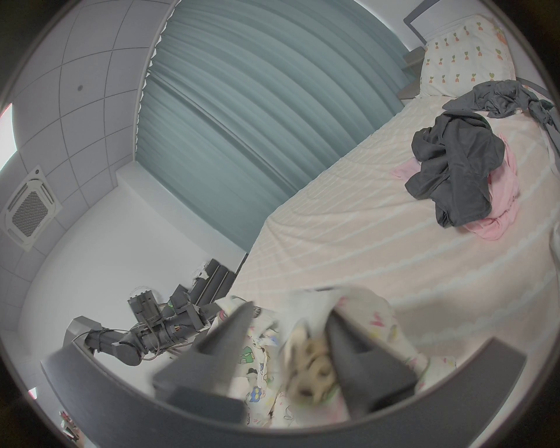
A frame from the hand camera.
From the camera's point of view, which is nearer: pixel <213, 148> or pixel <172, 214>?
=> pixel <213, 148>
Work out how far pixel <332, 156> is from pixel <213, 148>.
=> 1.30 m
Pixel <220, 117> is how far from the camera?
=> 1.29 m
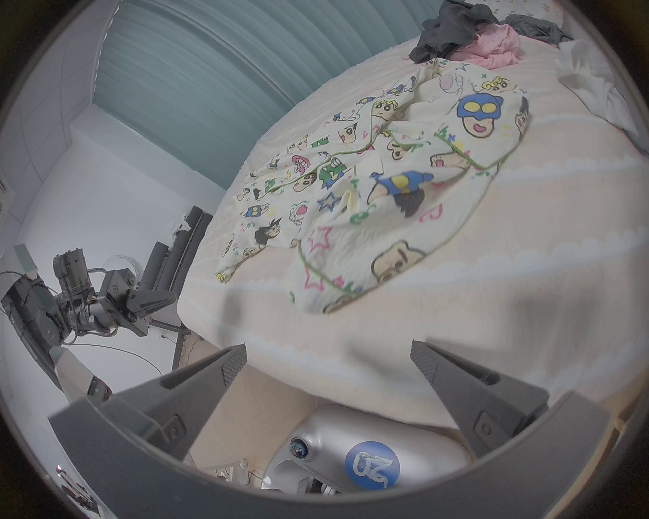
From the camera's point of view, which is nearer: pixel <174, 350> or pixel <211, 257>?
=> pixel <211, 257>
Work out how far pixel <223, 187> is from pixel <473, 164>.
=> 2.88 m
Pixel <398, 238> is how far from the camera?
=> 0.13 m
